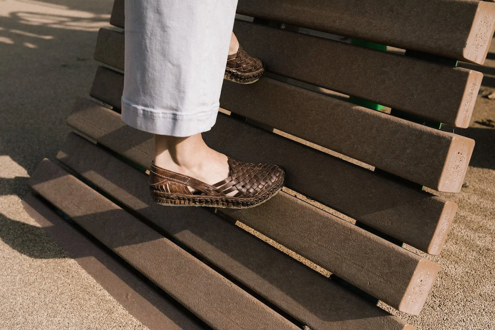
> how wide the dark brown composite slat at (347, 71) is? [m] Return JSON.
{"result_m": 0.09}
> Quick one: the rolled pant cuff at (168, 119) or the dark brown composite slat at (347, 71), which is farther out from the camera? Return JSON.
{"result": "dark brown composite slat"}
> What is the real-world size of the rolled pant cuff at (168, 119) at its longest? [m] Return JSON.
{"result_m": 0.15}
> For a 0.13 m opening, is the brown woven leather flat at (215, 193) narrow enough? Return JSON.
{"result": true}
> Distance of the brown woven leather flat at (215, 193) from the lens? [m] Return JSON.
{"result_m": 1.25}
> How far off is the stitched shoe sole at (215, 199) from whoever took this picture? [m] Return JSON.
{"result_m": 1.25}
